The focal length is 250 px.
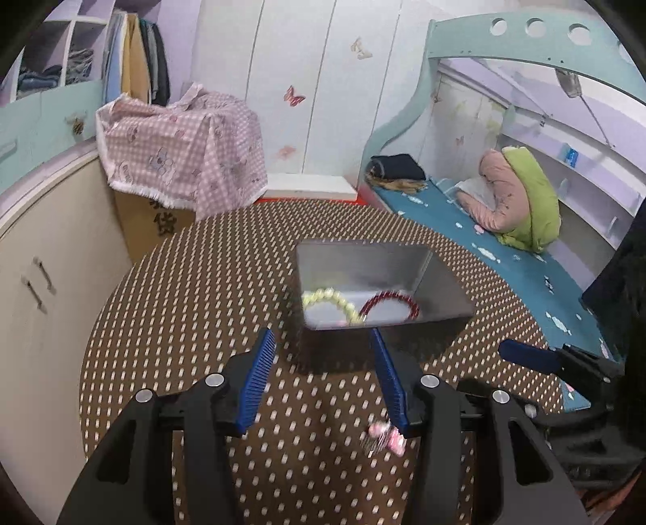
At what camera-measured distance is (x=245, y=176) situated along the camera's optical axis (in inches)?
42.52

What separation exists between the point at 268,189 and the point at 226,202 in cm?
55.1

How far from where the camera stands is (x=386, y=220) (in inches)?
17.02

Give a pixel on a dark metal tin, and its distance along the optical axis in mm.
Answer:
(440, 283), 230 mm

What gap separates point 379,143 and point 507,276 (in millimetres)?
1109

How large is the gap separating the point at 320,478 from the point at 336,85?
1.634 metres

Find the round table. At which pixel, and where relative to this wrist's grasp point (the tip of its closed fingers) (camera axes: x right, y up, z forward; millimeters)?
(202, 291), offset (-131, 14, 115)

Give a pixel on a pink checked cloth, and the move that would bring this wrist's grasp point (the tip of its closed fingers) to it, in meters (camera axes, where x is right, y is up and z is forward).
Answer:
(181, 149), offset (-0.442, 0.413, 0.484)

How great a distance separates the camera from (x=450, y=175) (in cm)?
165.9

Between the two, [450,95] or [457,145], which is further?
[457,145]

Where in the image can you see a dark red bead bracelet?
(390, 302)

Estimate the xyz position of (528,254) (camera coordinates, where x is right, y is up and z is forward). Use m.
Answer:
(1.218, 0.106, 1.131)

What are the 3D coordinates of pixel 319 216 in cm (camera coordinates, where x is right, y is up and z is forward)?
(-0.8, 9.1, 40.4)

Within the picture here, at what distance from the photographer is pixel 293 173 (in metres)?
1.507

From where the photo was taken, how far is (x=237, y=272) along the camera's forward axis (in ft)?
0.905

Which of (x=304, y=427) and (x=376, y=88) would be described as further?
(x=376, y=88)

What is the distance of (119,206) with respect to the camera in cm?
69.8

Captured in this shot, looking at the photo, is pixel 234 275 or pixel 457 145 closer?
pixel 234 275

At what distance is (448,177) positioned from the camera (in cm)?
166.9

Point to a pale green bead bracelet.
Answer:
(331,300)

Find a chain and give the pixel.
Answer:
[384,438]

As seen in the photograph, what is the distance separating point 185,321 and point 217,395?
174mm

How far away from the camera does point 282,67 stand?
105.8 cm
